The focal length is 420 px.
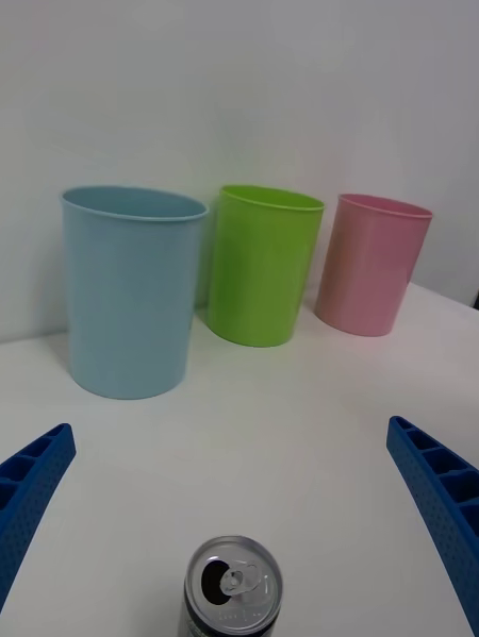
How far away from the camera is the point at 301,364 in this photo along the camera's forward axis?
63.8cm

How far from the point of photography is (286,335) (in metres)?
0.685

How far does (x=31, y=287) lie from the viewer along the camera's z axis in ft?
1.854

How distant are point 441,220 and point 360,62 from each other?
1.589 feet

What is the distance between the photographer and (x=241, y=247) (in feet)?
1.982

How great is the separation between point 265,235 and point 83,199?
0.793 feet

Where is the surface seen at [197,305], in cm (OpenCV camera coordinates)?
(-7.5, -2.3, 74.8)

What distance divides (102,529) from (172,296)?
0.238 m

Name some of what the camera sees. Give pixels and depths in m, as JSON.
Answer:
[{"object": "can", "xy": [231, 600], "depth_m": 0.214}]

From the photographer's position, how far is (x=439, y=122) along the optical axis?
89.4cm

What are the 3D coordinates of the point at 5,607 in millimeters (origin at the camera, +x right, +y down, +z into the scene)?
(-160, 199, 285)

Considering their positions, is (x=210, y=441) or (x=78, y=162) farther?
(x=78, y=162)

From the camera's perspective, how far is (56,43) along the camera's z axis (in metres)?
0.471

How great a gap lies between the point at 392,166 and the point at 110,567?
0.857m

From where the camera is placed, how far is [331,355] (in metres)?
0.672

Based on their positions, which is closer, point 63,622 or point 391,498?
point 63,622

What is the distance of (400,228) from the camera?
0.676 metres

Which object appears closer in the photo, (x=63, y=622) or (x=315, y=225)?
(x=63, y=622)
